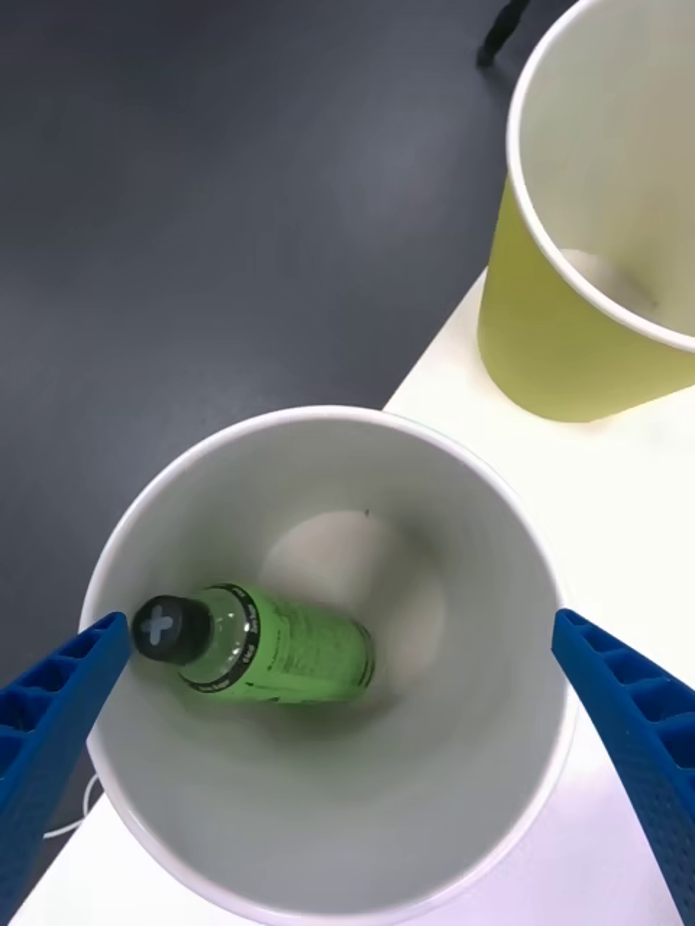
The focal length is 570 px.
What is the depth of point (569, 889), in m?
0.42
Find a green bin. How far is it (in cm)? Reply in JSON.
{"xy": [572, 349], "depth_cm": 31.7}
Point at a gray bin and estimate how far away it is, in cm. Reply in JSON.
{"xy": [451, 579], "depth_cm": 41.0}
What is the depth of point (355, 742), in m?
0.37
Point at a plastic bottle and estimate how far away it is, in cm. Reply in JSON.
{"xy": [267, 644], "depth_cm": 26.6}
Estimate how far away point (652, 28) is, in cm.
29.9
